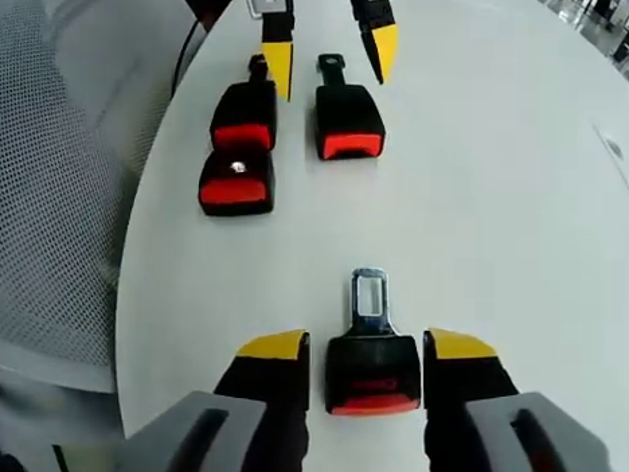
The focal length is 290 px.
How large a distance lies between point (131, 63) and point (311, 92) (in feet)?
0.708

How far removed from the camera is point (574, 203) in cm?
20.3

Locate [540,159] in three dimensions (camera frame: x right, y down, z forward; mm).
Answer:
(239, -79, 225)

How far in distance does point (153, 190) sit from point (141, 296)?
0.087 m

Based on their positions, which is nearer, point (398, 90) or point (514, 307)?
point (514, 307)

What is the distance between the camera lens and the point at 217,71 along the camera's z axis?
275 millimetres

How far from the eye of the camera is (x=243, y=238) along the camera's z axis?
18.9 cm

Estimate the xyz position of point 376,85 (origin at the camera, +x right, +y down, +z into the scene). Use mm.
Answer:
(61, -155, 260)

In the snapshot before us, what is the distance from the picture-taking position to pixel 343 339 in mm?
146

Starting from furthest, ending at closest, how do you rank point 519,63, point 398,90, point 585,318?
point 519,63 → point 398,90 → point 585,318

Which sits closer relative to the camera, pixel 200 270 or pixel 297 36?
pixel 200 270

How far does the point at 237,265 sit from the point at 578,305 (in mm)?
275

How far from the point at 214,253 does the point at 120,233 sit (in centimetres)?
10.1

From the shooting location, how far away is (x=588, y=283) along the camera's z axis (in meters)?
0.166

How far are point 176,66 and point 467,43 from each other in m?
0.413

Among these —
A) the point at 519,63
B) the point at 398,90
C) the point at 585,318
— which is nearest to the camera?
the point at 585,318

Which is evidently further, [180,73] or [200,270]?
[180,73]

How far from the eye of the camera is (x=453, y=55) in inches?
11.47

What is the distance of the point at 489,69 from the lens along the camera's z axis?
0.285 metres

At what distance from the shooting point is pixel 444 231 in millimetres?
190

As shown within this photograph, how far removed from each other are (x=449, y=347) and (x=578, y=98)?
527 millimetres

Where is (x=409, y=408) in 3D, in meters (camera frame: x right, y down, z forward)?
(0.046, 0.093, 0.125)

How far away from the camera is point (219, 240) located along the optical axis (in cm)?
18.8
